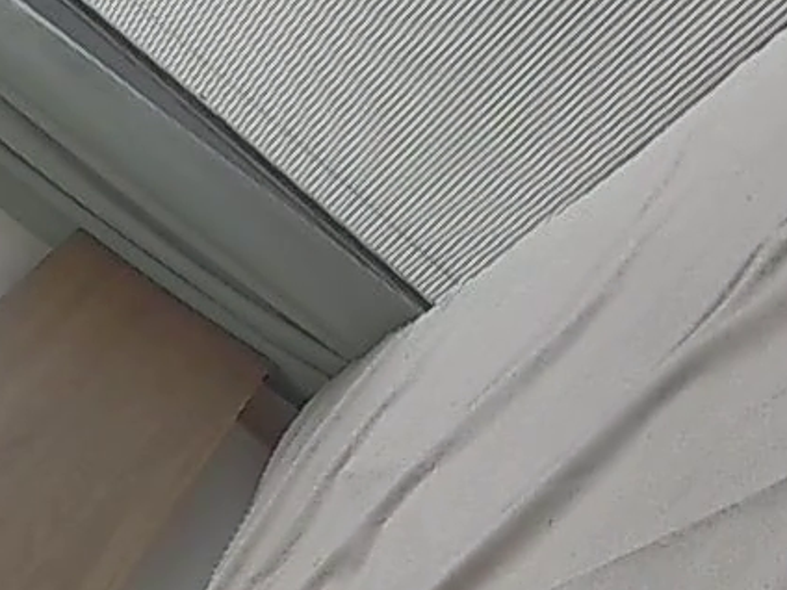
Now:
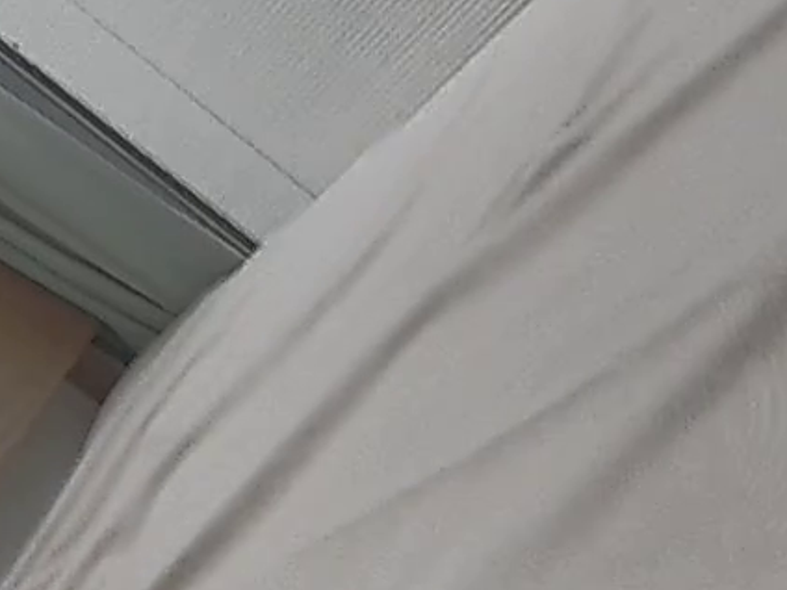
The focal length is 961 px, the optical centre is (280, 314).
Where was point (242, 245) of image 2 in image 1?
[413, 296]
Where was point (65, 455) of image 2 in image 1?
[235, 487]
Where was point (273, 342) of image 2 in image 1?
[490, 390]
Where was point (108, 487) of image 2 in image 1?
[308, 517]
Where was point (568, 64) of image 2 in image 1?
[781, 155]
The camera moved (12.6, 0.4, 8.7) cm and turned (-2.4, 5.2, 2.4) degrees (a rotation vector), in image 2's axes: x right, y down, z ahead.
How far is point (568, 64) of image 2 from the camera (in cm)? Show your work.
Match in image 1: (781, 155)
Lens distortion: too large to triangulate
Estimated depth: about 64.9 cm
